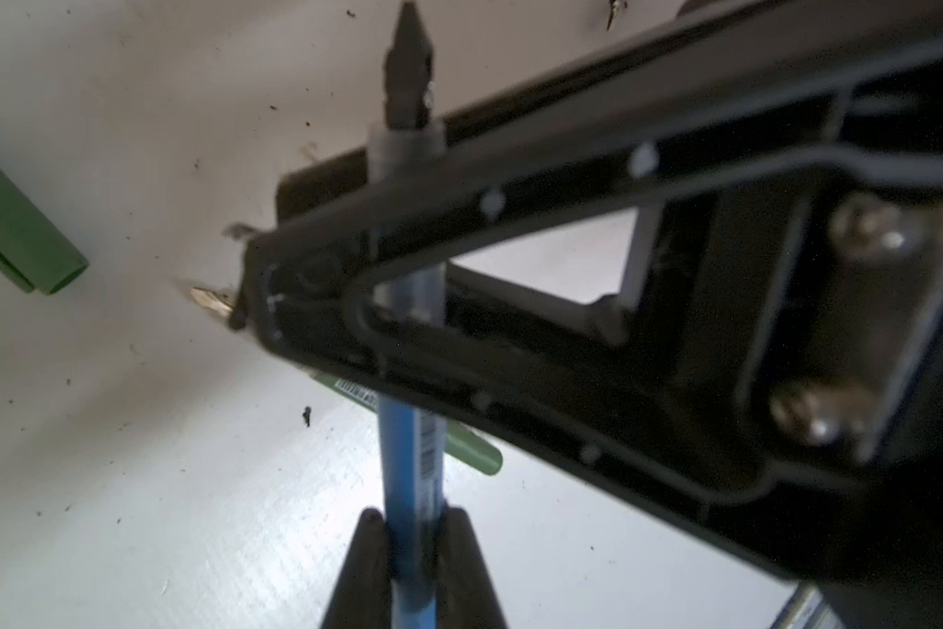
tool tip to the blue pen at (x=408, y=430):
1.1 in
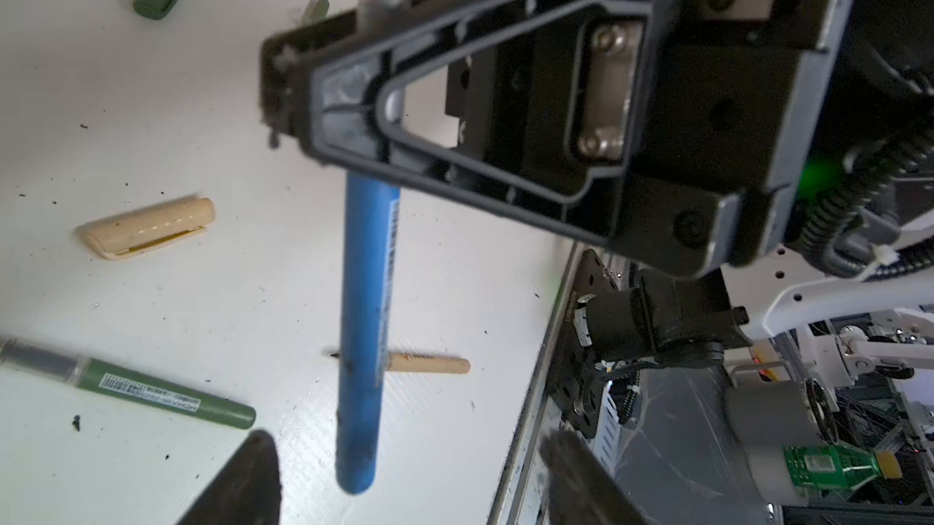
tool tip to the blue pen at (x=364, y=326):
1.1 in
